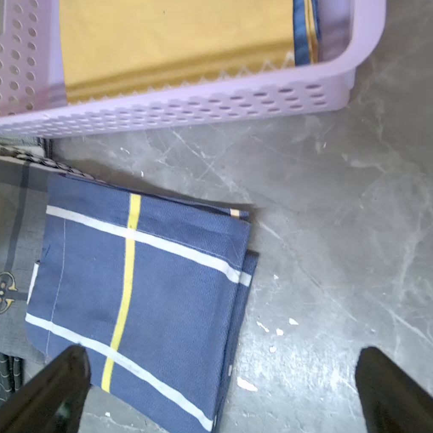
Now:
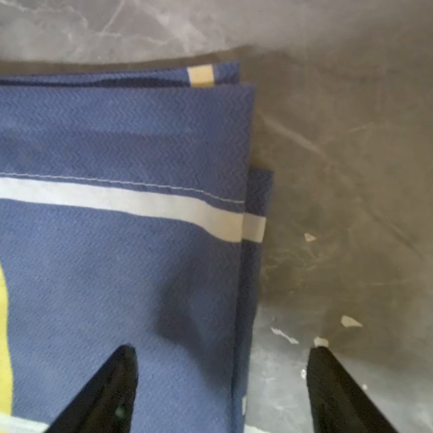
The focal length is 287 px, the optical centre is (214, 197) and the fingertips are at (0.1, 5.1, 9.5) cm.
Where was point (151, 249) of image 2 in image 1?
[201, 280]
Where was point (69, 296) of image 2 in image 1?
[161, 294]
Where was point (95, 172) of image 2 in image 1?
[186, 241]
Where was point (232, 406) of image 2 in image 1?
[222, 365]
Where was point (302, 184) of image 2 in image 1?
[273, 252]
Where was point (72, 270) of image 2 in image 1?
[164, 282]
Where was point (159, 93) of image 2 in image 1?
[218, 216]
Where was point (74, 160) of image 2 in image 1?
[179, 234]
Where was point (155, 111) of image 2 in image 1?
[215, 222]
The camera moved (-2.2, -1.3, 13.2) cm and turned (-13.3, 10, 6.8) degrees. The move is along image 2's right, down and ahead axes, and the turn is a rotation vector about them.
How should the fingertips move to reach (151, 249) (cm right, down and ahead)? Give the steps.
In image 1: (201, 280)
Lens distortion: small, but non-square pixels can throw off triangulation
Estimated depth ≈ 10.2 cm
Right of the camera ≈ -2.3 cm
Down from the camera ≈ 1.7 cm
From the fingertips = (right, down, depth) - fingertips = (-2.3, 1.7, 10.2) - (0.1, 5.1, 9.5) = (-2.4, -3.4, 0.7) cm
If I closed now, would that point be between the fingertips? no
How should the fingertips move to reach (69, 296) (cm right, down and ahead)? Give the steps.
In image 1: (161, 294)
Lens distortion: small, but non-square pixels can throw off triangulation
Estimated depth ≈ 11.4 cm
Right of the camera ≈ -5.8 cm
Down from the camera ≈ 3.7 cm
From the fingertips = (right, down, depth) - fingertips = (-5.8, 3.7, 11.4) - (0.1, 5.1, 9.5) = (-5.9, -1.4, 1.9) cm
If I closed now, would that point be between the fingertips? no
